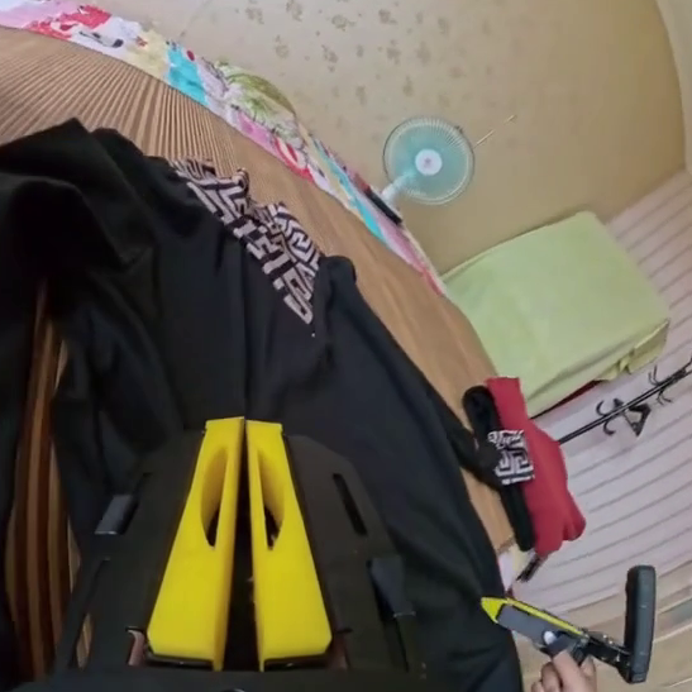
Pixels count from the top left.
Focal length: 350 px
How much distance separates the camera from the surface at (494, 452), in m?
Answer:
0.81 m.
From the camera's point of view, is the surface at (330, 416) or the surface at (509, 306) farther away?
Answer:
The surface at (509, 306).
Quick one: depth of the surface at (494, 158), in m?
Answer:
2.30 m.
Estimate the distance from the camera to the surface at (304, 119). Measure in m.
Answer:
1.75 m.
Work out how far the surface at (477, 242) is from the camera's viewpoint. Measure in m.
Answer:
2.91 m.
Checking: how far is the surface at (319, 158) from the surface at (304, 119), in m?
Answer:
0.48 m.
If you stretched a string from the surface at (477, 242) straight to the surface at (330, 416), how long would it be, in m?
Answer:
2.94 m.
